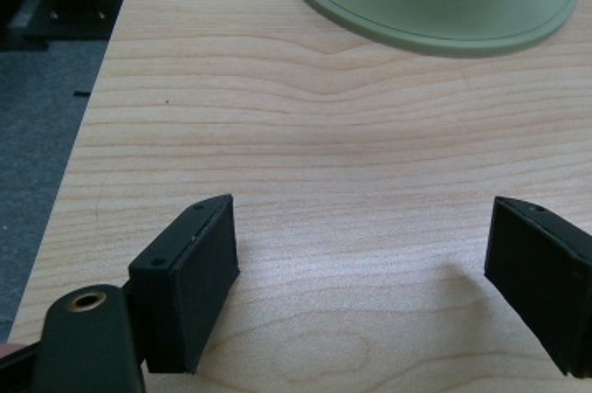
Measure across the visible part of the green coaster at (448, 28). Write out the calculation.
Real size ~ 10.2 cm
Edges: (346, 28), (559, 28)
Size in pixels = 559 - 346 = 213 px
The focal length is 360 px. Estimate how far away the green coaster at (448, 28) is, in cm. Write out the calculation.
Distance from the camera = focal length * real size / size in pixels = 360 * 10.2 / 213 = 17.2 cm
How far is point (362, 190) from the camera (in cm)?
12.0
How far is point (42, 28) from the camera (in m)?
1.084
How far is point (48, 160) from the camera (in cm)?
87.3
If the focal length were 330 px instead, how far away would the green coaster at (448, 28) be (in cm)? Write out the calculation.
Distance from the camera = focal length * real size / size in pixels = 330 * 10.2 / 213 = 15.8 cm
